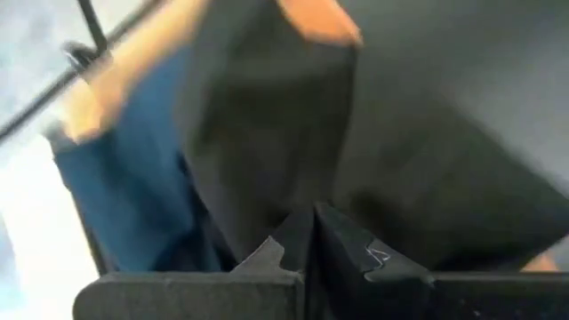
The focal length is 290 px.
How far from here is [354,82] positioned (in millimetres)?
166

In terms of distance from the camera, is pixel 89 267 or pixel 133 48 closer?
pixel 133 48

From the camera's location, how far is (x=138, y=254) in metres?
0.164

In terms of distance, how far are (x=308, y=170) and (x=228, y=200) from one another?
0.048 metres

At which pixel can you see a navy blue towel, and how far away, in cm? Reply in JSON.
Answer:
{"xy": [133, 196], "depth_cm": 17.8}

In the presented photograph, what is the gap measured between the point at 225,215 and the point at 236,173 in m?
0.024

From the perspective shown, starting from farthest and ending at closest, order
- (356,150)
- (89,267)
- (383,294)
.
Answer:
(89,267)
(356,150)
(383,294)

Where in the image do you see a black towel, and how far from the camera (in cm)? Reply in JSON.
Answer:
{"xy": [267, 116], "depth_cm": 16.6}

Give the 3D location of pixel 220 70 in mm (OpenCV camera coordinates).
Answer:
(-39, -53, 166)

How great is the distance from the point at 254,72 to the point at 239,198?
0.073 meters

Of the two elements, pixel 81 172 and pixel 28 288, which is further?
pixel 28 288

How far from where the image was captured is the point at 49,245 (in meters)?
0.284

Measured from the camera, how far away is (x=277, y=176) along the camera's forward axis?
16.4 cm

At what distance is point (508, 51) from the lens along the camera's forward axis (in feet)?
0.584

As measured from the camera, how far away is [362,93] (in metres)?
0.164

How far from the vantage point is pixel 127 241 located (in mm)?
167

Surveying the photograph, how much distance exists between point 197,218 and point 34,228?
0.236 m

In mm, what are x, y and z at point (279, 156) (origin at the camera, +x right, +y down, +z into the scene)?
(-4, -3, 165)

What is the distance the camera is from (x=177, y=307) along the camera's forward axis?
3.6 centimetres
